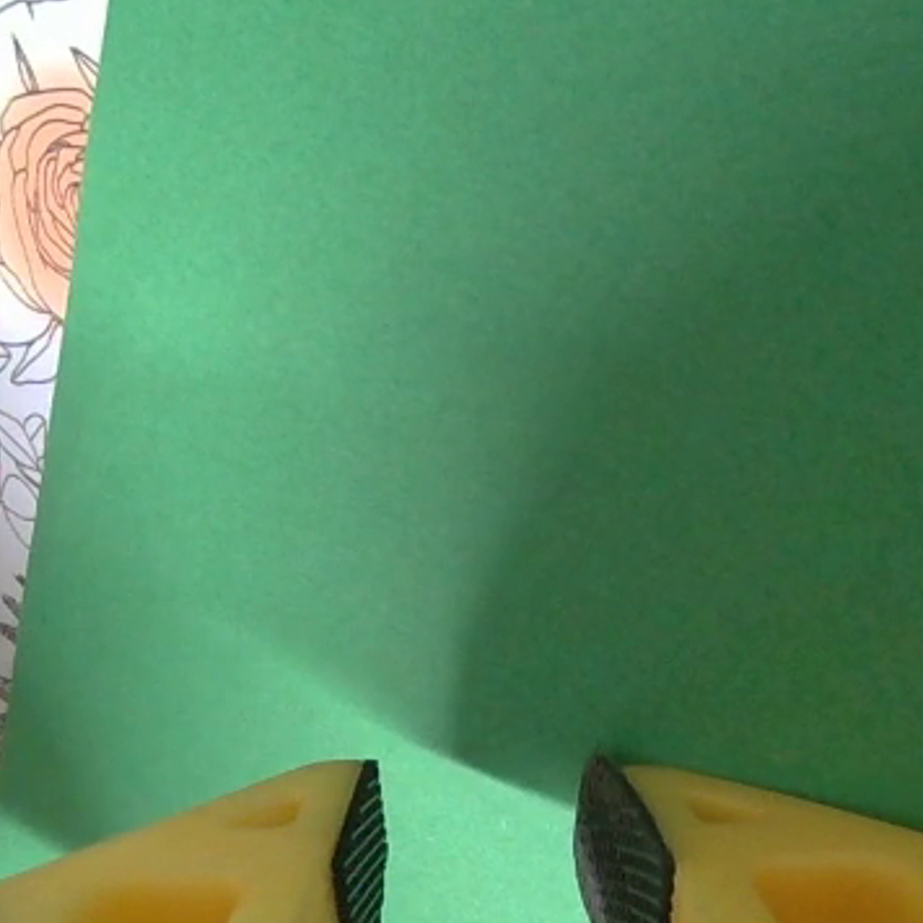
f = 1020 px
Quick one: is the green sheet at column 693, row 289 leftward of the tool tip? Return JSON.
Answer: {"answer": false}
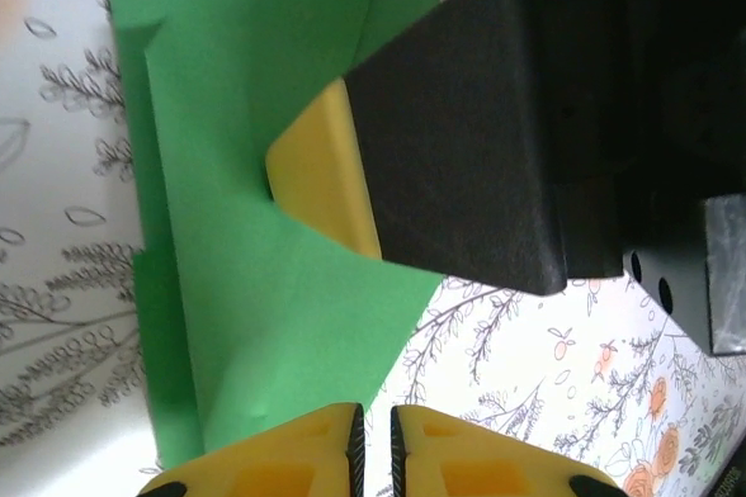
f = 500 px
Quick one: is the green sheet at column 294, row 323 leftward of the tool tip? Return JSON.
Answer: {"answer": true}
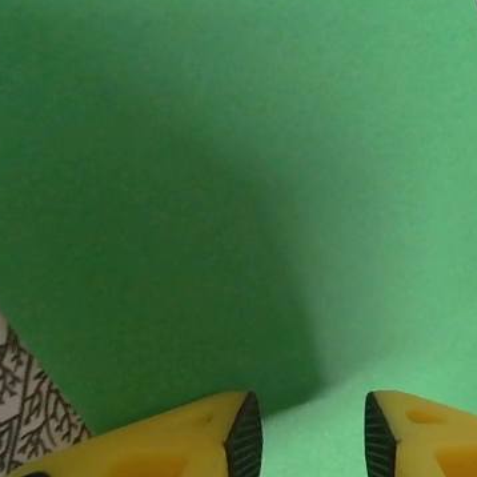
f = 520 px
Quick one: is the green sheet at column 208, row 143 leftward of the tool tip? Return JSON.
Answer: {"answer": true}
